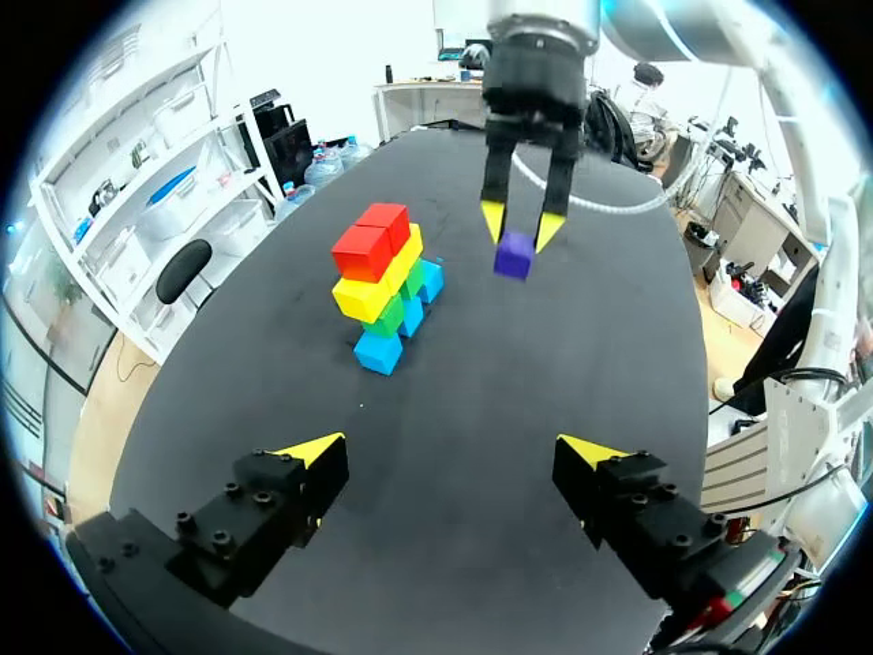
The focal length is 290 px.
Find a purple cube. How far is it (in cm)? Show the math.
Pixel: (513, 259)
Opposite edges: (496, 250), (531, 259)
Apparent size = √((531 − 496)² + (259 − 250)²) = 36 px
True size ≈ 3.0 cm
Depth = focal length × true size / apparent size = 290 × 3.0 / 36 = 24.2 cm
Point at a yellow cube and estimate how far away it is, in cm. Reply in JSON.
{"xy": [362, 300], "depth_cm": 19.6}
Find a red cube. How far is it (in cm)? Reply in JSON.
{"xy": [392, 217], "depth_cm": 20.1}
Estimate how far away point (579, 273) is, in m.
0.323
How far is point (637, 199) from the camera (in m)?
0.441
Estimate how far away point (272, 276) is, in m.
0.347
